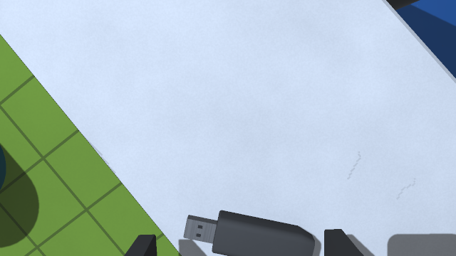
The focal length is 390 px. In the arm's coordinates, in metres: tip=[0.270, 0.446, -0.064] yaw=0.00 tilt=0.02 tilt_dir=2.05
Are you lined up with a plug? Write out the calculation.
Plug: pixel (249, 235)
Spot straight below the gripper: (239, 236)
Gap right in the image ≈ 0.004 m
Gap up in the image ≈ 0.000 m
Image right, in the arm's axes = (cos(yaw), sin(yaw)) = (cos(0.00), sin(0.00)) = (1.000, 0.000)
Image up, in the arm's axes = (-sin(yaw), cos(yaw)) = (0.000, 1.000)
Move = gap right × image right + gap up × image up = 0.004 × (1.000, 0.000) + 0.000 × (0.000, 1.000) = (0.004, 0.000) m
Target = tip + move = (0.270, 0.446) + (0.004, 0.000) = (0.274, 0.446) m
Length of the move = √(0.004² + 0.000²) = 0.004 m
Lined up (within 0.02 m)? 0.004 < 0.02, so yes
